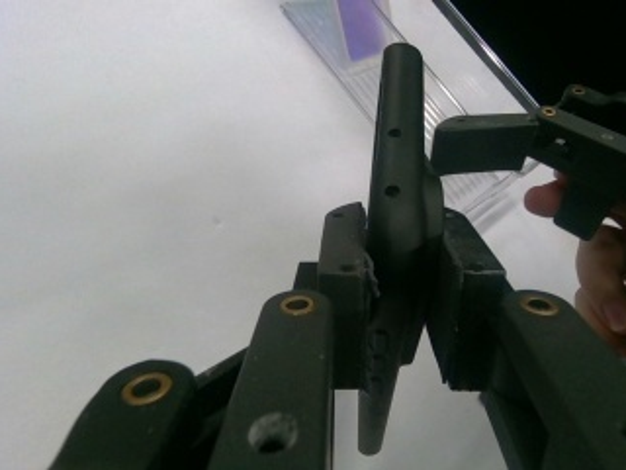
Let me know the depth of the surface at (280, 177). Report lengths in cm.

Looks like 29.8 cm.

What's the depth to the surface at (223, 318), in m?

It's roughly 0.240 m from the lens.

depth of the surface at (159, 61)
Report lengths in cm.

About 30.4 cm from the camera.

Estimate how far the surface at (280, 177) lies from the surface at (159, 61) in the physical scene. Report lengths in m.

They're about 0.117 m apart.

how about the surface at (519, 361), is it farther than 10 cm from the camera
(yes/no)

No.

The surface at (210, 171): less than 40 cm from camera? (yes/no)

Yes.

